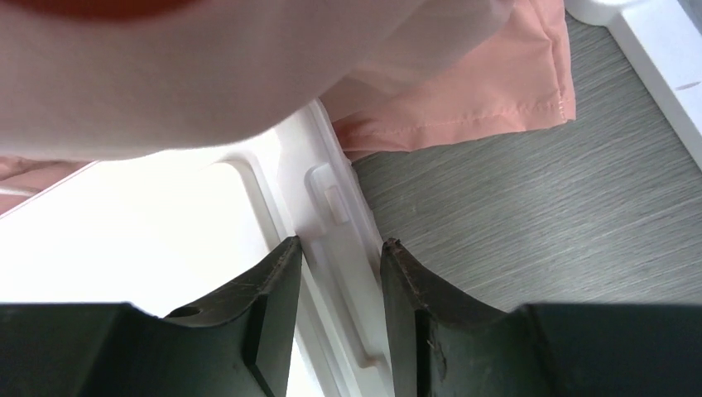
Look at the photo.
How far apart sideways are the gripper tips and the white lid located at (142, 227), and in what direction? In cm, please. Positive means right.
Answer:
-9.6
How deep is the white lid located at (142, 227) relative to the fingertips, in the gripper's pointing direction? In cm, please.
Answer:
2.0
